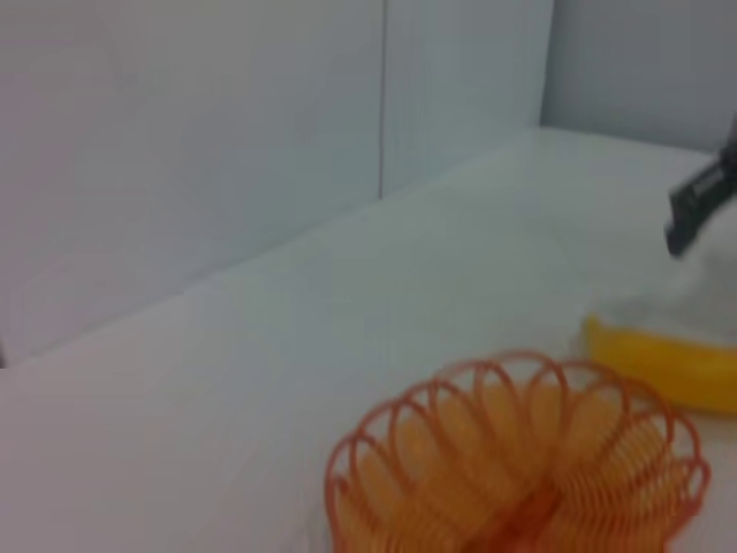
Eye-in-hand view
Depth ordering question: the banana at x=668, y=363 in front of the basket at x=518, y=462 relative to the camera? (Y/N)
N.
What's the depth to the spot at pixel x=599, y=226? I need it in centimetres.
60.9 centimetres.
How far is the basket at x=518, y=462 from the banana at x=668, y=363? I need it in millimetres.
114 millimetres.
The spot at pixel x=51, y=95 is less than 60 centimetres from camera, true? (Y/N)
Y.
